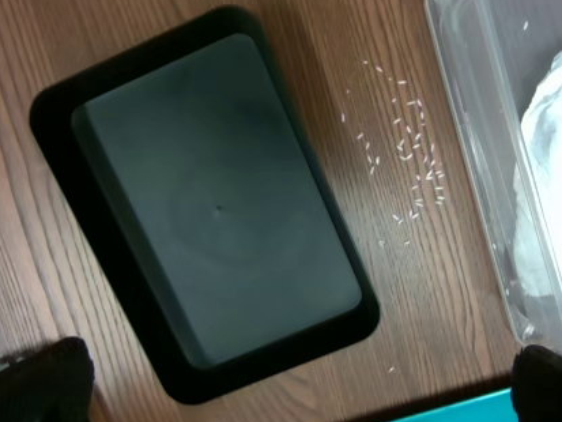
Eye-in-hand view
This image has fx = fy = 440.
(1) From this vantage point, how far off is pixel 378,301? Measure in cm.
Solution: 37.8cm.
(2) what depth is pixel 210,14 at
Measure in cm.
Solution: 32.8cm.
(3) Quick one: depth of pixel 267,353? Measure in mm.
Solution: 392mm.
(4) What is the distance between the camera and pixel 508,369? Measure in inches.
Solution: 15.1in.
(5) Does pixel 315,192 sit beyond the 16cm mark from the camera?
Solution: Yes.
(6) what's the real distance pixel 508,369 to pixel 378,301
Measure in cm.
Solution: 13.4cm.
